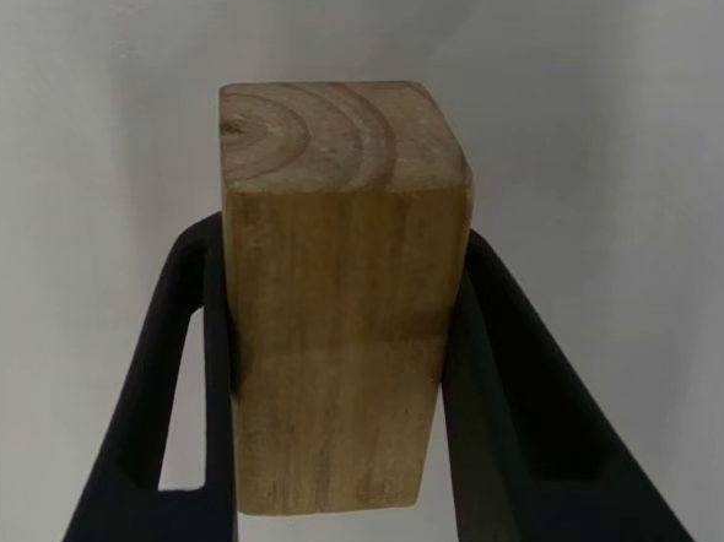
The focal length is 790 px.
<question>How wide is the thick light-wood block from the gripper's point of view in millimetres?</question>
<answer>29</answer>
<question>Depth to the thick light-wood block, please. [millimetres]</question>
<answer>101</answer>
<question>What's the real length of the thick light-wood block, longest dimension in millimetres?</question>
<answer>63</answer>
